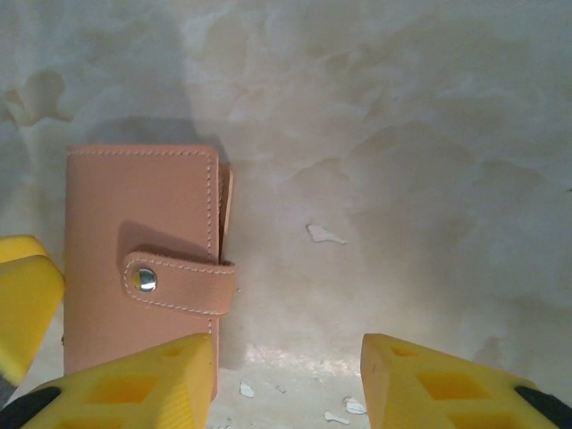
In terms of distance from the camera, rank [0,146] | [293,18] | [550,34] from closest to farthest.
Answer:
[550,34]
[293,18]
[0,146]

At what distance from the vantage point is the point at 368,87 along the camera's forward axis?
0.441 feet

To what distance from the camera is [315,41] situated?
139 mm

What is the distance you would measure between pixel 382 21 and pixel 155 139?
0.354 feet

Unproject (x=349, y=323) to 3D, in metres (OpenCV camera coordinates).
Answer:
(0.025, 0.042, 0.142)

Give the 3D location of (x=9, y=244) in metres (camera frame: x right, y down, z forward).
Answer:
(-0.121, 0.011, 0.151)

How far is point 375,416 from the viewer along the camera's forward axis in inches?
3.18

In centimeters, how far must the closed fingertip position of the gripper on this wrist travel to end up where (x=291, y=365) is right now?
6.3

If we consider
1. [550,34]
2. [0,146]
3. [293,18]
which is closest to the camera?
[550,34]

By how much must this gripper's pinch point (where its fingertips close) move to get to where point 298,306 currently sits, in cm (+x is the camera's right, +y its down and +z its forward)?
(0.5, 0.1, 5.4)

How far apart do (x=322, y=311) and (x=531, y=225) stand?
0.083m

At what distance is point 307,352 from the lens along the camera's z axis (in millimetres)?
147

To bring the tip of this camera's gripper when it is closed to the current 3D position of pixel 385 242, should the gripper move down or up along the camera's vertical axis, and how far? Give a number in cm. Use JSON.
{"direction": "up", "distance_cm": 2.6}

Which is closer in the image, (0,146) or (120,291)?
(120,291)

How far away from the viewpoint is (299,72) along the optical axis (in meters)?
0.141

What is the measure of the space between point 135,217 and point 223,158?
0.044 m

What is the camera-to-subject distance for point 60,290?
0.128 meters

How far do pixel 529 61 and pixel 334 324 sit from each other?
0.119 m

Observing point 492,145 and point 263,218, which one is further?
point 263,218

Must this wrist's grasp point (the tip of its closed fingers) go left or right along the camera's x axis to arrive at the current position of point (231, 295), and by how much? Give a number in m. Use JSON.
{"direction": "left", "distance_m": 0.022}

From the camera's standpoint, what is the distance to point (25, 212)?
185mm

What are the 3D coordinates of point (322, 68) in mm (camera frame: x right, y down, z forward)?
(14, -59, 139)

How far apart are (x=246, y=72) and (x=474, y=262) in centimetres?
11.7

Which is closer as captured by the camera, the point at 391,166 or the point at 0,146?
the point at 391,166

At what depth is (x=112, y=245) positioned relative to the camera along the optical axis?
5.59 inches

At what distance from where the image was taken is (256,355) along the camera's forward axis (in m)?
0.154

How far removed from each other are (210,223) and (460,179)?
0.310 ft
